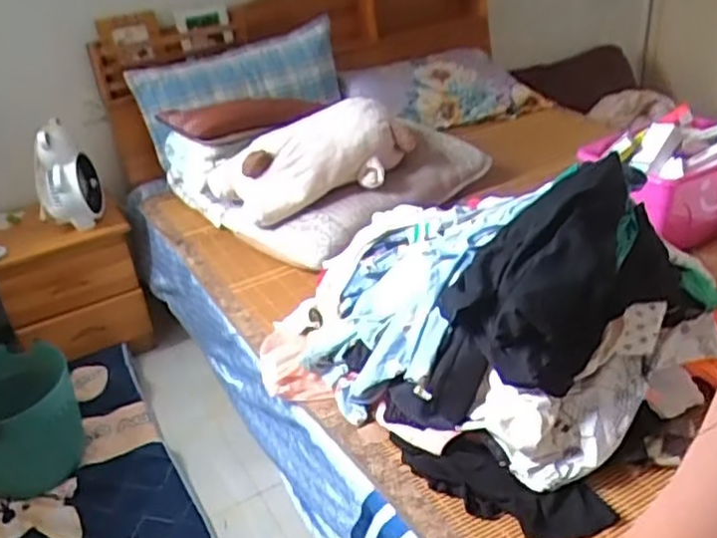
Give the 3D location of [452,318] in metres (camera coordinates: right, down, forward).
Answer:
(0.137, 0.072, 1.021)

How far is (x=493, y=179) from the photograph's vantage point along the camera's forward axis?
6.483 ft

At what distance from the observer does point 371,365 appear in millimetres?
1155

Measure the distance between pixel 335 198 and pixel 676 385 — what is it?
2.787ft

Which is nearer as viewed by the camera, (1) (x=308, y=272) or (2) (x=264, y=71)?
(1) (x=308, y=272)

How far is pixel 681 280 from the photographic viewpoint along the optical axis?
121.5cm

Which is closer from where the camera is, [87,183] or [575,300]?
[575,300]

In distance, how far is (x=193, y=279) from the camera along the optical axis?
5.196ft

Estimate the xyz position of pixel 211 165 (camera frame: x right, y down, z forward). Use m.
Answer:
(-0.370, -0.260, 1.718)

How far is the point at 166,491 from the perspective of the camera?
5.286ft

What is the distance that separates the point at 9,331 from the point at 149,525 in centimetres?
73.4

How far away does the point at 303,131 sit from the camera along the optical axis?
175.3 centimetres

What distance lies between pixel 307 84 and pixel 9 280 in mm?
1085

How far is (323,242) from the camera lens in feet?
5.107

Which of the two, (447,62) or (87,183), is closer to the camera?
(87,183)

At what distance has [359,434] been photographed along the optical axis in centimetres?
114.2

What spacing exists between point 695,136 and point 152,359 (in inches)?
58.06

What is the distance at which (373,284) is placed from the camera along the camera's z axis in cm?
124.0

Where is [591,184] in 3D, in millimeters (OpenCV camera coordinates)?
(353, -128, 1078)

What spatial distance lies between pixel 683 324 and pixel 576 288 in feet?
1.013

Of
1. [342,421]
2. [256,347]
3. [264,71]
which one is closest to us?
[342,421]

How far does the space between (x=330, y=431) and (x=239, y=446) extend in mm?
625

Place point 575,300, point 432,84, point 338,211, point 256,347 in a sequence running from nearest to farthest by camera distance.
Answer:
point 575,300
point 256,347
point 338,211
point 432,84
